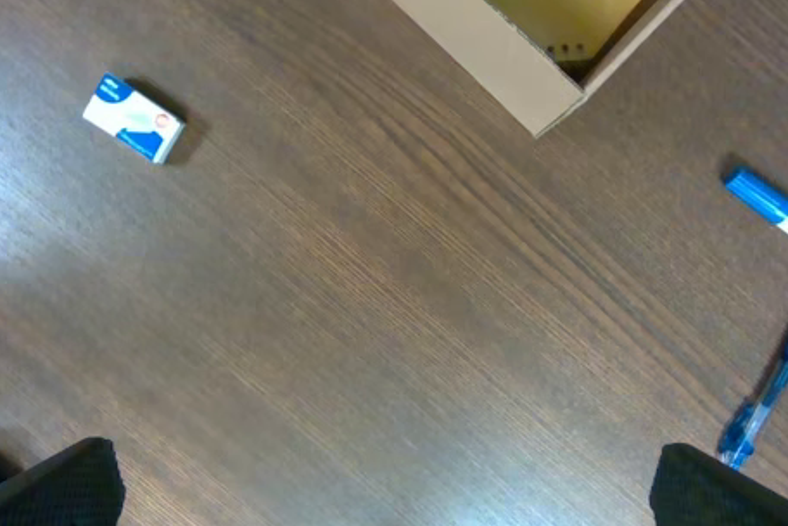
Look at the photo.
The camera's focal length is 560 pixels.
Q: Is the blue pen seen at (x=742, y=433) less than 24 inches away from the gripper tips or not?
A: yes
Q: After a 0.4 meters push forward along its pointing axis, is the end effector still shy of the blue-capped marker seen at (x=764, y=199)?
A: no
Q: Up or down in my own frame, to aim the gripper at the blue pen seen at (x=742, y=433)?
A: down
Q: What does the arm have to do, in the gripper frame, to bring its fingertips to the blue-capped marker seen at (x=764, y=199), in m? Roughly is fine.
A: right: 0.21 meters, then down: 0.03 meters, then forward: 0.23 meters
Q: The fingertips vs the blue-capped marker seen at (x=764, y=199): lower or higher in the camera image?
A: lower
